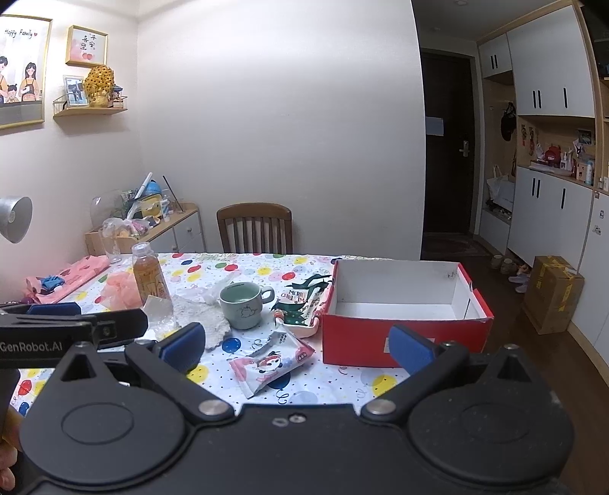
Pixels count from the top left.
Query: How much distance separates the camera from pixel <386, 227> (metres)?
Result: 1.51 m.
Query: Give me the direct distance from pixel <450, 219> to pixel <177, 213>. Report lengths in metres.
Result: 2.86 m.
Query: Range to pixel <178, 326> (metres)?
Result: 0.56 m.
